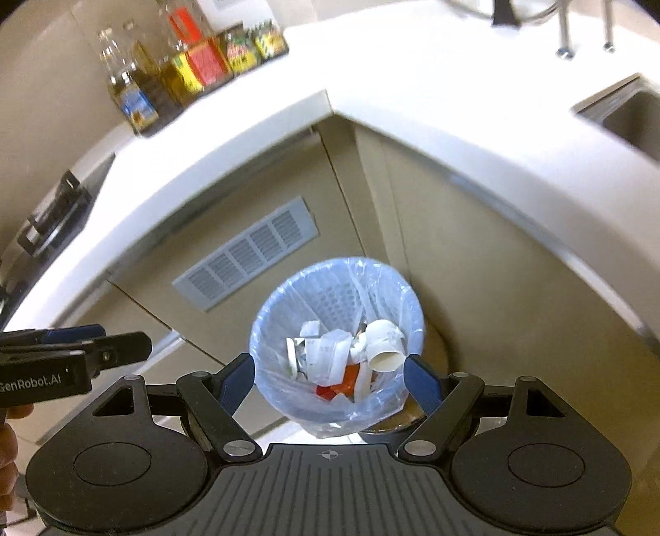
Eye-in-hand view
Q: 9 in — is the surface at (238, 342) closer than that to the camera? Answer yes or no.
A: no
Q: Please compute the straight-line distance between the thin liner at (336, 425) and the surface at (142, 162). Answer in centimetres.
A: roughly 49.2 cm
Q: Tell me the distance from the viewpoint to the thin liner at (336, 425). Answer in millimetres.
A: roughly 338 mm
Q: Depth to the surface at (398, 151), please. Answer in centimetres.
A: roughly 31.0 cm
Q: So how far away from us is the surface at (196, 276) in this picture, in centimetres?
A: roughly 42.5 cm
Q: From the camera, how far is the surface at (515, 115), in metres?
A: roughly 0.172 m
